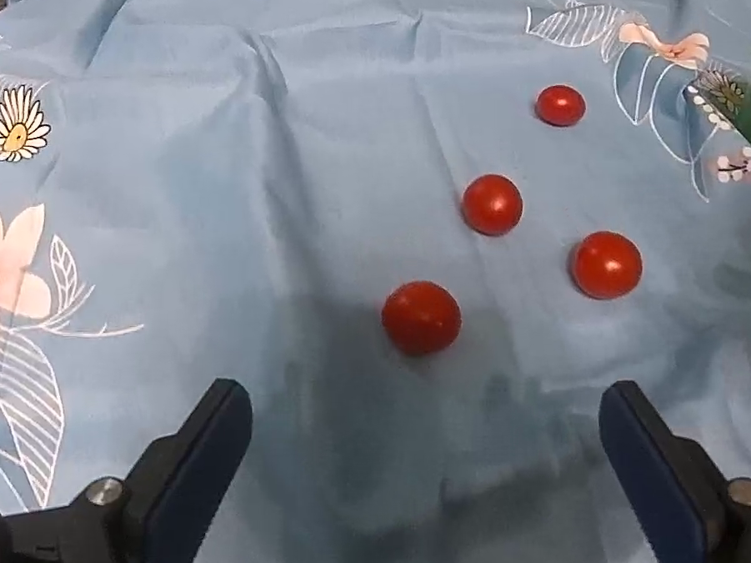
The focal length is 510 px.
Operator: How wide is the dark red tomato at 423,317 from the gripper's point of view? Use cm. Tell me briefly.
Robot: 2.8cm wide.
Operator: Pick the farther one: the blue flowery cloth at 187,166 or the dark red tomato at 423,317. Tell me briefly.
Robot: My answer is the blue flowery cloth.
